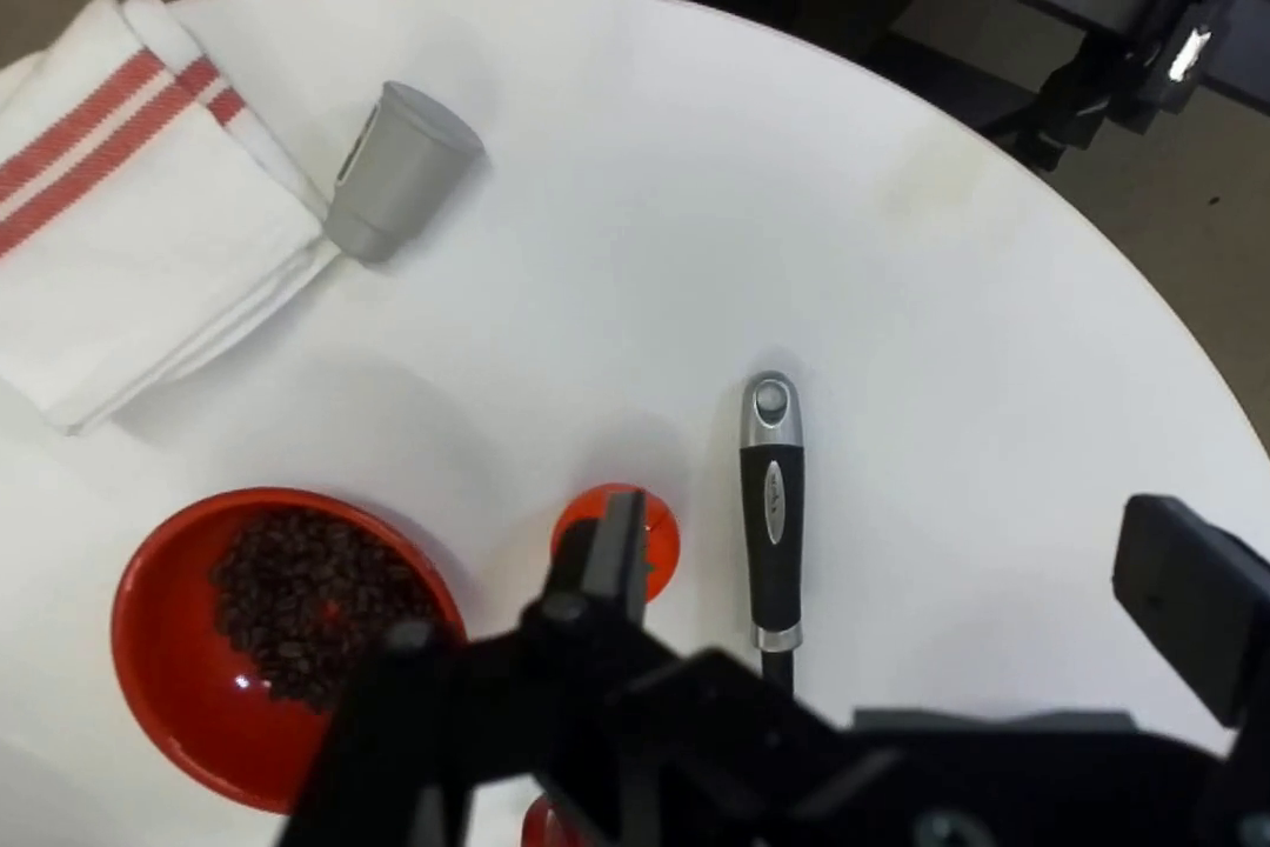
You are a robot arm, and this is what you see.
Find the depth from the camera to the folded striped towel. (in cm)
Approximately 36.5 centimeters.

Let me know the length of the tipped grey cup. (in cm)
It measures roughly 7.8 centimeters.

